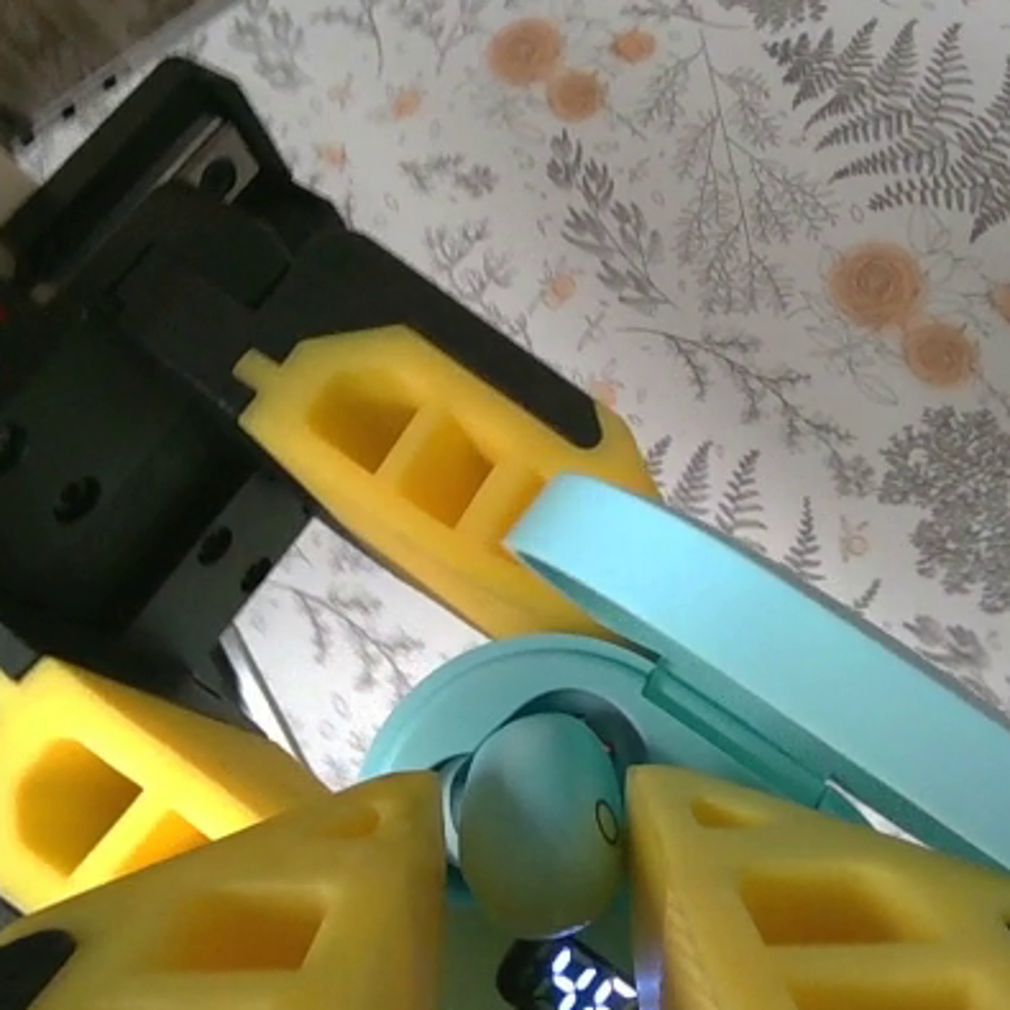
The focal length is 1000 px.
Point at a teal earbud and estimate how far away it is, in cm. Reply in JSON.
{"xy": [545, 814], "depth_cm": 8.8}
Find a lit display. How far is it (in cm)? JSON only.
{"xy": [581, 1006], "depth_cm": 9.5}
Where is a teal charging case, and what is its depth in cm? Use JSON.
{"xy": [464, 727], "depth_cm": 10.1}
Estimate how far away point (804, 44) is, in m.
0.48
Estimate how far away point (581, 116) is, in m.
0.50
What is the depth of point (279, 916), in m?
0.07
